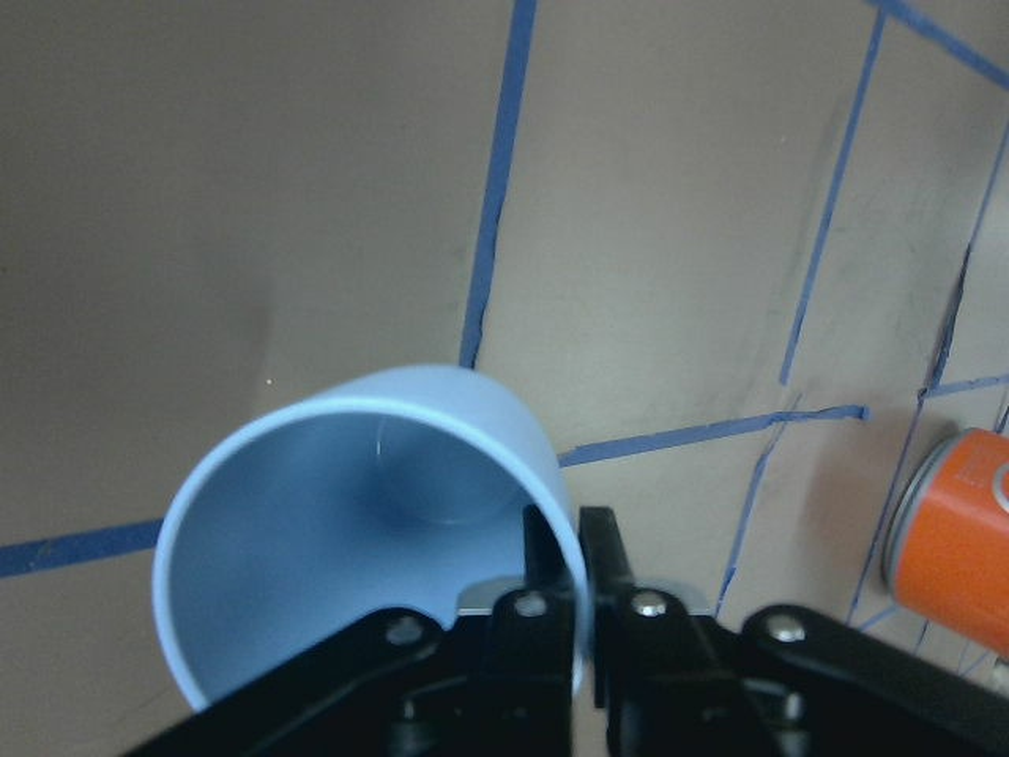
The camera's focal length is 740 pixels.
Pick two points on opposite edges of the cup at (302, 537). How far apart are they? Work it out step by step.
Real size ≈ 7.7 cm
Opposite edges: (157, 549), (570, 517)
Size in the image = sqrt((570 - 157)^2 + (549 - 517)^2) = 414 px
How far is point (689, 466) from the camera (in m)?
0.415
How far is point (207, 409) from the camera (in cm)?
23.0
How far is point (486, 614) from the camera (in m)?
0.112
